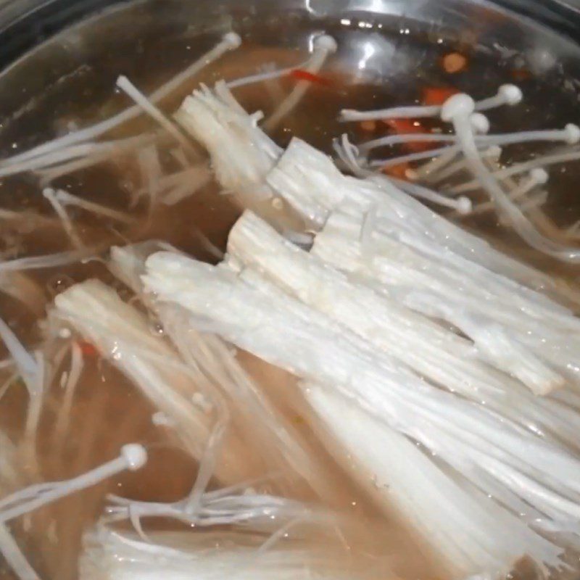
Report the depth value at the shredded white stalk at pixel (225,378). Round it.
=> Close to 29 cm.
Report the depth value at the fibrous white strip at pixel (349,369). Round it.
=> Close to 28 cm.
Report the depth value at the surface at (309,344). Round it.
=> Close to 28 cm.
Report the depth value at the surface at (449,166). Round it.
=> Close to 32 cm.
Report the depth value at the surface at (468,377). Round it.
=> Close to 28 cm.
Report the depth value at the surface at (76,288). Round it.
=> Close to 29 cm.
